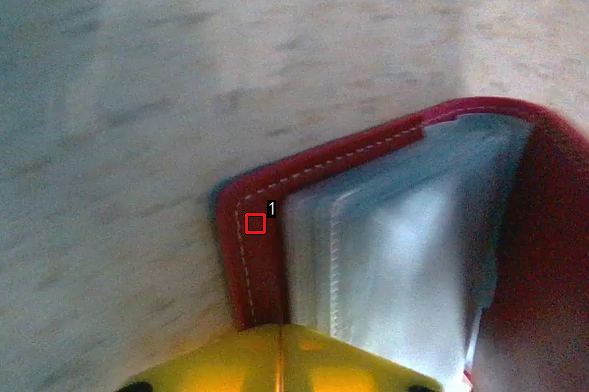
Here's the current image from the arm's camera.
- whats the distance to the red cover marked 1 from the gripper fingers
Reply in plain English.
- The fingertips are 3.5 cm from the red cover marked 1.
